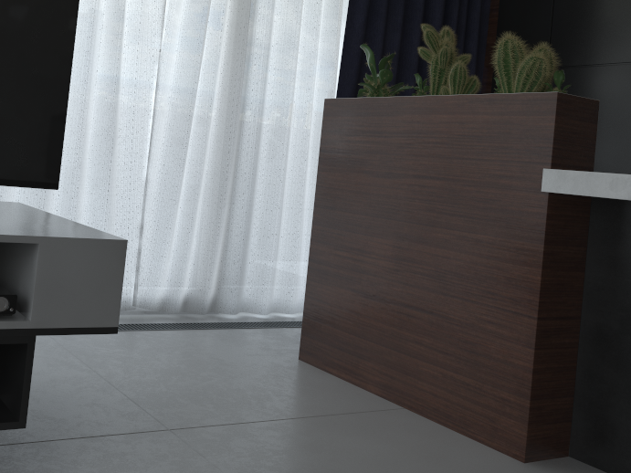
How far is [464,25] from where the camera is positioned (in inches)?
166

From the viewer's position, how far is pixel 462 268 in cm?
239

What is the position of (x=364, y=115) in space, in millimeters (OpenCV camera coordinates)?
(170, -416, 2771)

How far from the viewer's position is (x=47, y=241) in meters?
1.62

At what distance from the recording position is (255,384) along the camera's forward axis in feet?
8.62

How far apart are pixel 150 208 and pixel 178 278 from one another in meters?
0.33

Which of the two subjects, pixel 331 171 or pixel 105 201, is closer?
pixel 331 171

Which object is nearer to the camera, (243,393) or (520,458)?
(520,458)

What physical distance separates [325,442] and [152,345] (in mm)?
1027

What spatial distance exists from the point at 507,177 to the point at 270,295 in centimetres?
174

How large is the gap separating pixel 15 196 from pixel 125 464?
160 centimetres

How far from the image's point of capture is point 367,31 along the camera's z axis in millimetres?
3919

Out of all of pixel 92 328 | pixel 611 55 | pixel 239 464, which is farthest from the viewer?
pixel 611 55

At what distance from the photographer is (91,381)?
8.01ft

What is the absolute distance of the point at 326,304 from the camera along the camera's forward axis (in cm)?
291

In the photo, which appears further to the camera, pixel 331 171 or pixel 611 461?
pixel 331 171

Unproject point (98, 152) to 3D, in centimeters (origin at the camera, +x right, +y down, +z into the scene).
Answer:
(-89, -34, 323)

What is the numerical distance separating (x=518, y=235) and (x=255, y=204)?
172cm

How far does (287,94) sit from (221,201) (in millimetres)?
589

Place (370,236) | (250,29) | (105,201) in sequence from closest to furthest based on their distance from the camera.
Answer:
(370,236) → (105,201) → (250,29)

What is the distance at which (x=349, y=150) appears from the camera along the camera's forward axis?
112 inches

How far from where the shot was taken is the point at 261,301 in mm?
3763

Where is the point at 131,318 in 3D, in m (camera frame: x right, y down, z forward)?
(-0.77, 0.34, 3.41)
